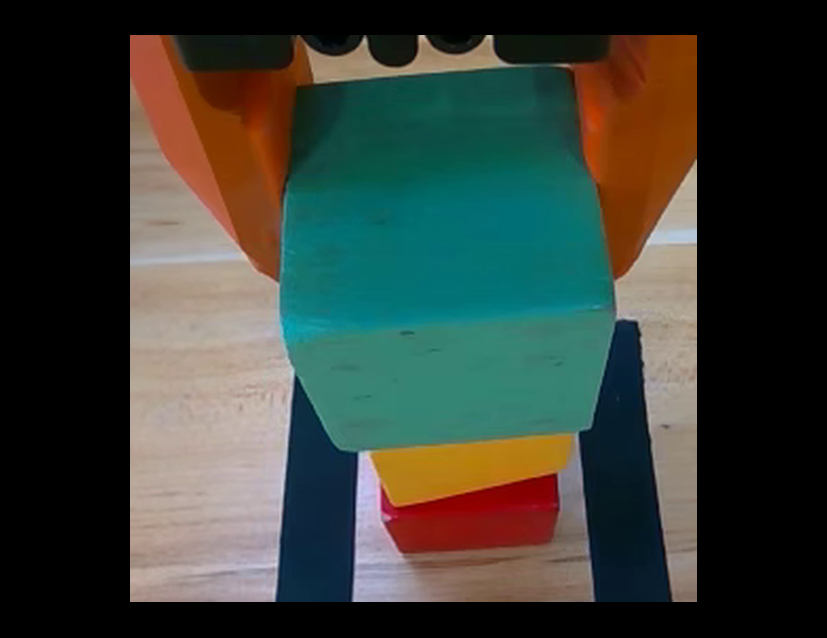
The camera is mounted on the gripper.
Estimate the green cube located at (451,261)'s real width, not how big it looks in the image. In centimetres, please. About 4.2 cm
